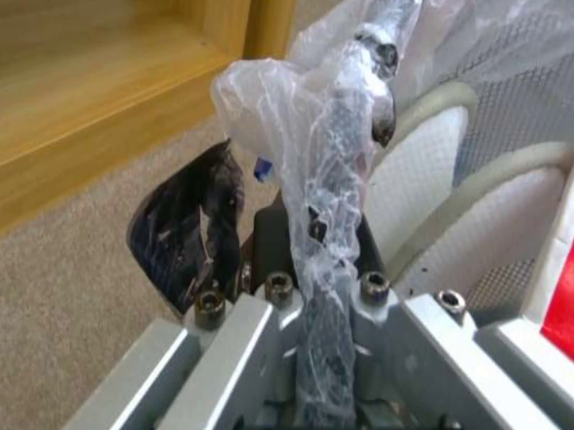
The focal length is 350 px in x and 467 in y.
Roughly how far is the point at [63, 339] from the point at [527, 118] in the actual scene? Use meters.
0.470
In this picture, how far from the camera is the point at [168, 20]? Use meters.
0.707
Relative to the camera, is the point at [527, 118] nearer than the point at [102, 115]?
yes
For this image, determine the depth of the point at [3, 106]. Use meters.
0.459
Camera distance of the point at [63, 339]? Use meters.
0.400
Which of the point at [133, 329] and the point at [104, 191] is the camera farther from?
point at [104, 191]
